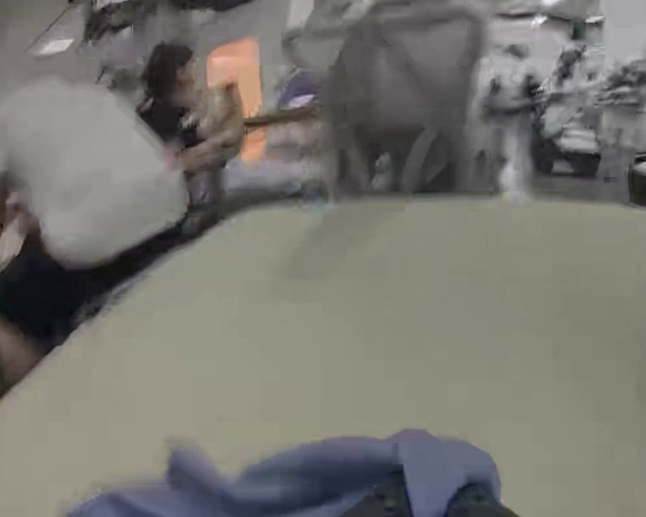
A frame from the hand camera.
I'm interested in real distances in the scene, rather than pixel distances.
The point at (433, 222) lies at a distance from the point at (360, 299) of about 34.2cm.
The point at (162, 302) lies at a distance from the point at (563, 78) of about 355.5cm.
The point at (259, 76) lies at a distance from the point at (331, 70) of about 620.5cm.
The point at (563, 78) is at a depth of 267.0cm.
The range from the camera to the point at (192, 278) is 75.0cm.
Measured from the camera, the point at (433, 222) sits behind the point at (360, 299) by 25.4cm.
